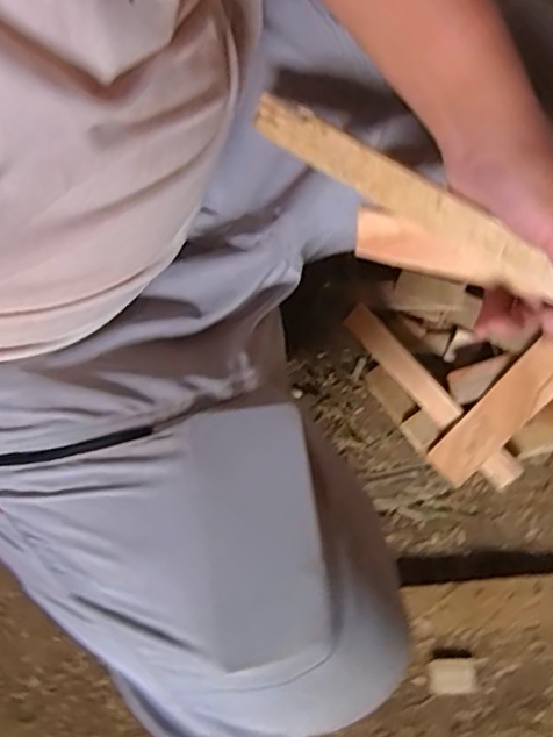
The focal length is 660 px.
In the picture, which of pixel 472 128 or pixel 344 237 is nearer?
pixel 472 128

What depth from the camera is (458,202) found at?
402 millimetres

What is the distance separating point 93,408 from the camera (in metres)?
0.408

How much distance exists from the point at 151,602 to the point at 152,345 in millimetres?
161

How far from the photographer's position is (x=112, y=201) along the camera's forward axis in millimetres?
358

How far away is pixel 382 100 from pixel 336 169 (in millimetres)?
82

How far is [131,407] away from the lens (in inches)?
16.19

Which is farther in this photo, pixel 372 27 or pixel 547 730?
pixel 547 730

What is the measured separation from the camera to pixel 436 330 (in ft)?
2.679

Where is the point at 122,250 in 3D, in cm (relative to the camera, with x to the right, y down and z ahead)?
(-8.8, -6.7, 38.3)

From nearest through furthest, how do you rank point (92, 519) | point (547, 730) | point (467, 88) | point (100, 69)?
point (100, 69)
point (467, 88)
point (92, 519)
point (547, 730)

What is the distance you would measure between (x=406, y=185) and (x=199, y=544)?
253 mm

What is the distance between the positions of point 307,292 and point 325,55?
1.165ft

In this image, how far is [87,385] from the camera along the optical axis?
1.346 feet

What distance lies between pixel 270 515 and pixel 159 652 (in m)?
0.110

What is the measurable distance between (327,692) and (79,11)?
15.73 inches

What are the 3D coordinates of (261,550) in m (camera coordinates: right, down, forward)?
(-0.009, 0.110, 0.397)

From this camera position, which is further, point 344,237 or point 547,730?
point 547,730

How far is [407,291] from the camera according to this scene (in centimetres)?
80.0

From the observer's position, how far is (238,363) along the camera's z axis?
1.425ft

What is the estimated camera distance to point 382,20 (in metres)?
0.384

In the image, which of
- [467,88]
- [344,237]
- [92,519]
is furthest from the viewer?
[344,237]

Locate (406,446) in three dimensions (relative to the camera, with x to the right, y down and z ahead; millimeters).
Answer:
(154, 94, 785)
